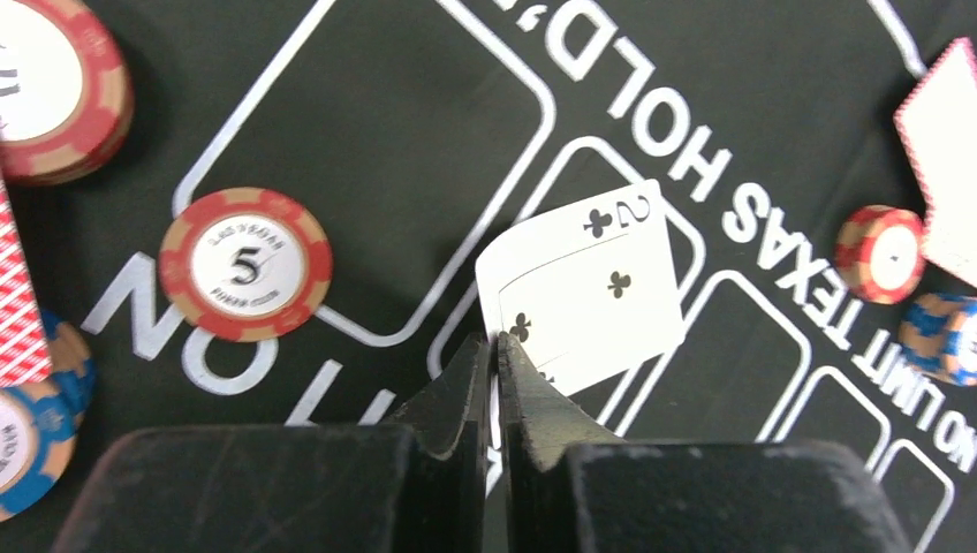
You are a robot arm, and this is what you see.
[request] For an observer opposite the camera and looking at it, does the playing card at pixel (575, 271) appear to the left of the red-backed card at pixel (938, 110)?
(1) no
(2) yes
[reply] 1
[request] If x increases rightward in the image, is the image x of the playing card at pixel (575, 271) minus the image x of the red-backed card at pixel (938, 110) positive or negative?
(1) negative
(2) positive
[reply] 1
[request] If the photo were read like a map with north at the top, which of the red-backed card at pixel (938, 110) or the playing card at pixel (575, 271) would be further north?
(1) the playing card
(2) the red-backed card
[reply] 2
